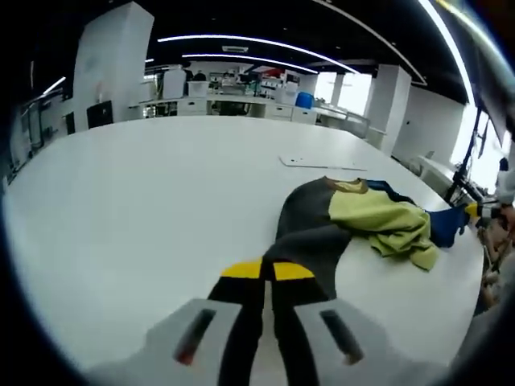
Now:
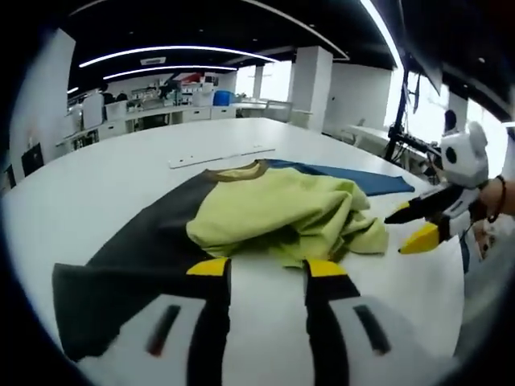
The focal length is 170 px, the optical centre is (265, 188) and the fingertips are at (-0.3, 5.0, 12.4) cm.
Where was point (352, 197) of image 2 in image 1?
[426, 224]
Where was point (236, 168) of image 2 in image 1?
[346, 181]
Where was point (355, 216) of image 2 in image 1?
[420, 238]
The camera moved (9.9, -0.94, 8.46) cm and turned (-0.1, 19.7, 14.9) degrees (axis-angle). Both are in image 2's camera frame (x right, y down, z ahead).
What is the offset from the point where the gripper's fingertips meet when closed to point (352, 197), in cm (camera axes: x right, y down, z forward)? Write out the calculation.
In image 1: (426, 224)
Lens distortion: too large to triangulate
Depth by eye ≈ 17.8 cm
Right of the camera ≈ 10.2 cm
Down from the camera ≈ 1.0 cm
Offset = (right, down, depth) - fingertips = (10.2, 1.0, 17.8) - (-0.3, 5.0, 12.4) = (10.5, -4.0, 5.4) cm
Between the fingers? no
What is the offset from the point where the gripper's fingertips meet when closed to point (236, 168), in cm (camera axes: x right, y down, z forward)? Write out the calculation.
In image 1: (346, 181)
Lens distortion: too large to triangulate
Depth by eye ≈ 34.4 cm
Right of the camera = (x - centre x) · depth / focal length = (236 - 265) · 34.4 / 170 = -5.9 cm
Down from the camera = (y - centre y) · depth / focal length = (168 - 188) · 34.4 / 170 = -4.0 cm
Offset = (right, down, depth) - fingertips = (-5.9, -4.0, 34.4) - (-0.3, 5.0, 12.4) = (-5.6, -9.0, 22.0) cm
Between the fingers? no
